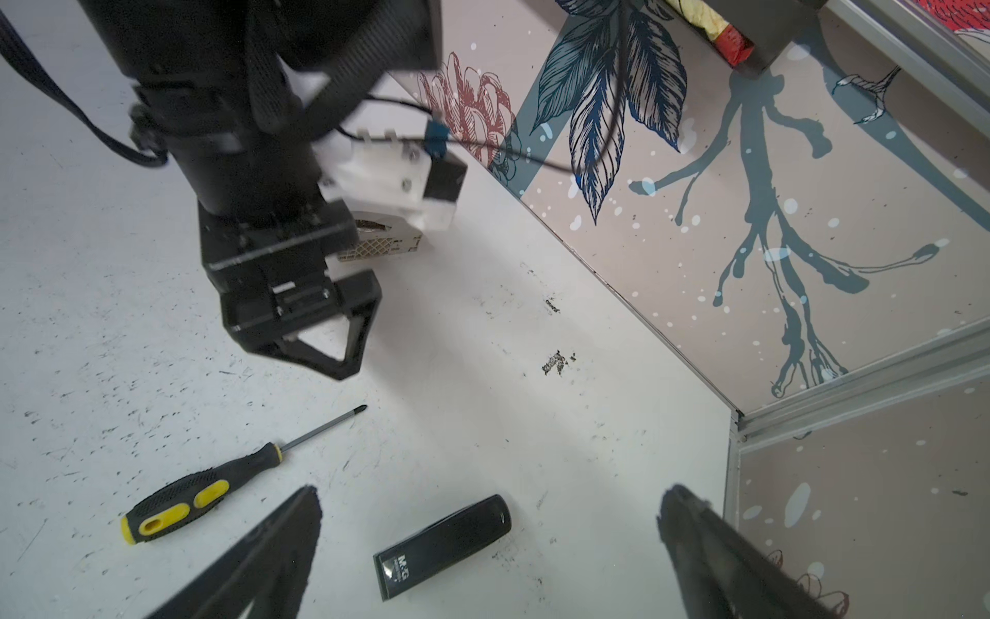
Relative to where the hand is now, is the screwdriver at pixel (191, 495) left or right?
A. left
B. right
A.
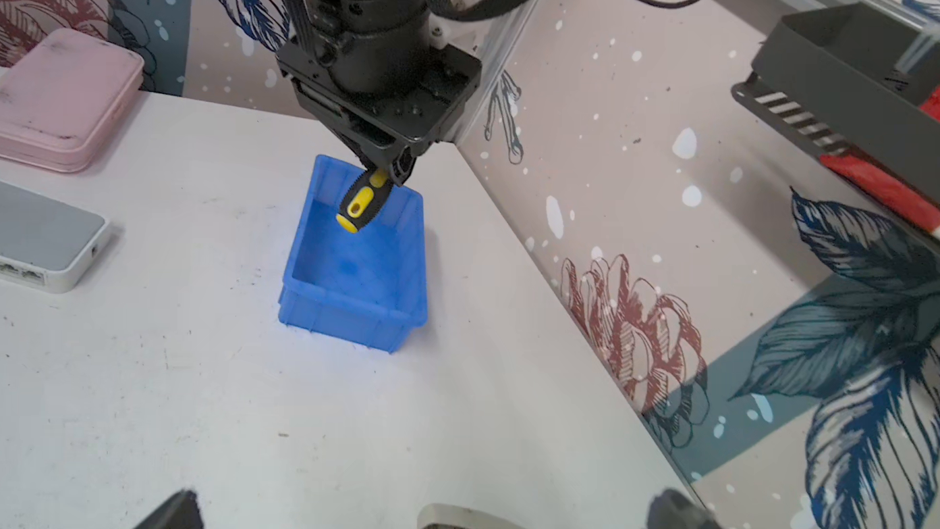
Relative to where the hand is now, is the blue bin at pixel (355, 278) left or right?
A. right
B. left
B.
